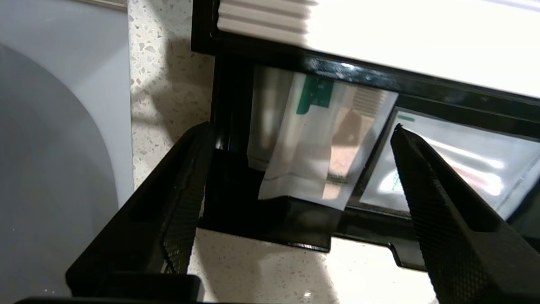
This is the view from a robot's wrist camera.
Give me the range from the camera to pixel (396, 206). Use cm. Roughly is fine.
About 21 centimetres
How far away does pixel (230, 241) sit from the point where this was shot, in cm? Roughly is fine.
About 26 centimetres
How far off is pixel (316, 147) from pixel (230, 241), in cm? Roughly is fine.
About 12 centimetres
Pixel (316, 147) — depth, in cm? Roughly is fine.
About 19 centimetres
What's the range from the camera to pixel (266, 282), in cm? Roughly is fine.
About 28 centimetres
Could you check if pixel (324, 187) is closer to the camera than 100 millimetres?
No
